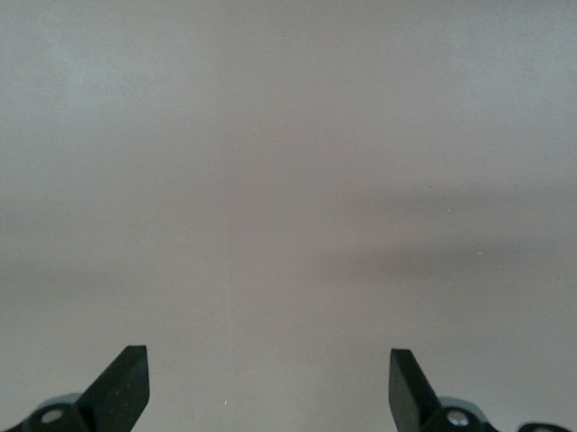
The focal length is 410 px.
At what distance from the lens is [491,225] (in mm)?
556

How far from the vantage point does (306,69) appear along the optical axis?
1.647ft

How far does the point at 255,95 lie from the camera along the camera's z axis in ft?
1.668

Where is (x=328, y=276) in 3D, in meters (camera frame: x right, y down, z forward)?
(0.055, 0.084, 0.569)

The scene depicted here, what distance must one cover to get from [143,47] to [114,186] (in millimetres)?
178

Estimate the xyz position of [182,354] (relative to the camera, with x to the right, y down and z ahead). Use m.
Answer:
(-0.150, 0.197, 0.592)

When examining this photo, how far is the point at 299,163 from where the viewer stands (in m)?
0.530

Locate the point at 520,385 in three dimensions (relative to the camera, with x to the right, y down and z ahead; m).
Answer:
(0.354, 0.260, 0.617)

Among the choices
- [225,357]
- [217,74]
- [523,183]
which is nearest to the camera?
[217,74]

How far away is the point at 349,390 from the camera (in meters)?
0.613

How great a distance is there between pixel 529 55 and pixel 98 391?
58.5 cm

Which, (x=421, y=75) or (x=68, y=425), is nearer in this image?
(x=68, y=425)

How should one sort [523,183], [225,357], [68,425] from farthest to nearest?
[225,357]
[523,183]
[68,425]

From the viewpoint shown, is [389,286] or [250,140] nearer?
[250,140]

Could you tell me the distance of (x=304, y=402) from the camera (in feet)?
2.024

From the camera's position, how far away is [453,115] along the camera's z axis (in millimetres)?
520

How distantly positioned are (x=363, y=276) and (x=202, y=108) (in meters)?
0.310

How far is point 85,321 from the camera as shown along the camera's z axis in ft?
1.888

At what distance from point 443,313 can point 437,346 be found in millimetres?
53

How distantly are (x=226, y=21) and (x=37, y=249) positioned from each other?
383mm

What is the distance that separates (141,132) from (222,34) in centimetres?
15.7

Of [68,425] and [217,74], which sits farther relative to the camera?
[217,74]

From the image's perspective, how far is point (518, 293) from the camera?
0.581 metres
